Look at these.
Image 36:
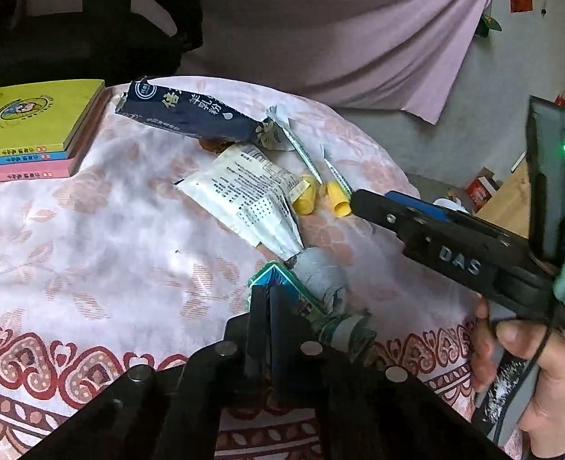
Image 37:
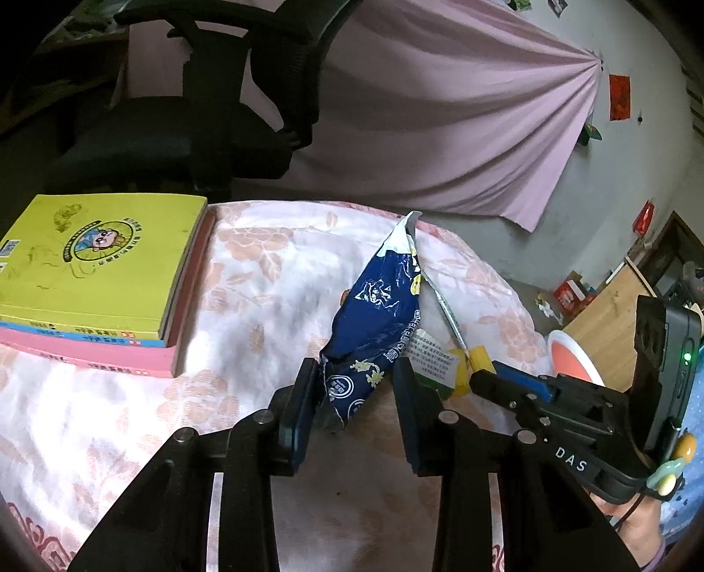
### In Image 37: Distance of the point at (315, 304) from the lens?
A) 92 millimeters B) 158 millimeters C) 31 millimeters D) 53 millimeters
B

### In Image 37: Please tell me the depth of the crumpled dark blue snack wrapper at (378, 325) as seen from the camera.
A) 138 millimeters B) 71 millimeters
A

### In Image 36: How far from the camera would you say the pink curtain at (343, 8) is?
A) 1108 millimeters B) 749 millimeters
B

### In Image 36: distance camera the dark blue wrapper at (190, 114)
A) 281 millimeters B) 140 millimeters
B

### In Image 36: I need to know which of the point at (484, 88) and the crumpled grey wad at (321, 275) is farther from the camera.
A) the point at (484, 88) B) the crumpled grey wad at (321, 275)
A

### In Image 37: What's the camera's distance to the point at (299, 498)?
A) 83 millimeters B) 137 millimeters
A

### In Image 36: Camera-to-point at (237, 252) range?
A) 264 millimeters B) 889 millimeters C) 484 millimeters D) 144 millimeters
D

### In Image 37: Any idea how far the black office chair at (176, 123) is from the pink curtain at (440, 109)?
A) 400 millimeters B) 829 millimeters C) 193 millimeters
B

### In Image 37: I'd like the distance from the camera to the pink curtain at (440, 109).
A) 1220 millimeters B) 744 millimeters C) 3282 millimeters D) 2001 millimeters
B

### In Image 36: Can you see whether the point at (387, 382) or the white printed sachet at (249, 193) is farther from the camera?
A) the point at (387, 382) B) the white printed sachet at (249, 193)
B

